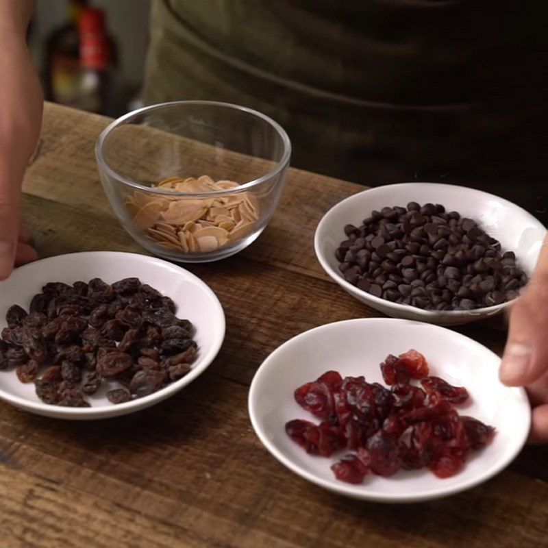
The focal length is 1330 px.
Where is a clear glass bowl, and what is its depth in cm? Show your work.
Location: (196, 175)
Opposite edges: (101, 176), (284, 177)
Apparent span = sqrt((284 - 101)**2 + (177 - 176)**2) = 183 px
Physical span ~ 9.9 cm
Depth = focal length * physical span / apparent span = 1330 * 9.9 / 183 = 72.0 cm
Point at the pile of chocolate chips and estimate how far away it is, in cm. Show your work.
Location: (428, 260)
Opposite edges: (340, 242), (527, 278)
Apparent span = sqrt((527 - 340)**2 + (278 - 242)**2) = 190 px
Physical span ~ 9.3 cm
Depth = focal length * physical span / apparent span = 1330 * 9.3 / 190 = 65.1 cm
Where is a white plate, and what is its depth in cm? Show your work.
Location: (366, 361)
Opposite edges: (253, 385), (528, 416)
Apparent span = sqrt((528 - 253)**2 + (416 - 385)**2) = 277 px
Physical span ~ 12.2 cm
Depth = focal length * physical span / apparent span = 1330 * 12.2 / 277 = 58.6 cm
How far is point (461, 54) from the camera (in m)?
0.74
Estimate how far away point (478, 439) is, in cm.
55.8
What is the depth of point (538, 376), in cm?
56.4
